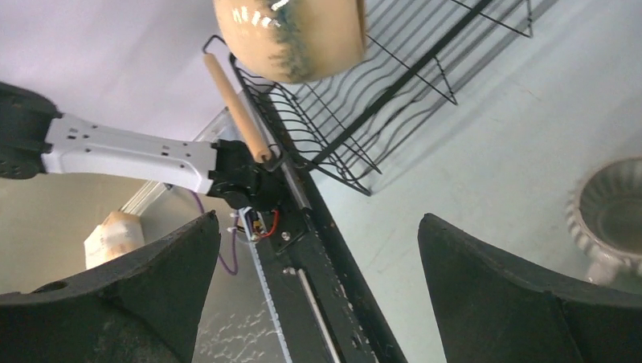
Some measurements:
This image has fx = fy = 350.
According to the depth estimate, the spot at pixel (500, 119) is 43.6 cm from the camera.
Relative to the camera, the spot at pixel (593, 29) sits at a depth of 40.7 cm.
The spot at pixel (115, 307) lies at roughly 7.3 cm from the camera.
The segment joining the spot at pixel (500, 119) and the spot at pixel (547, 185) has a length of 10.2 cm.
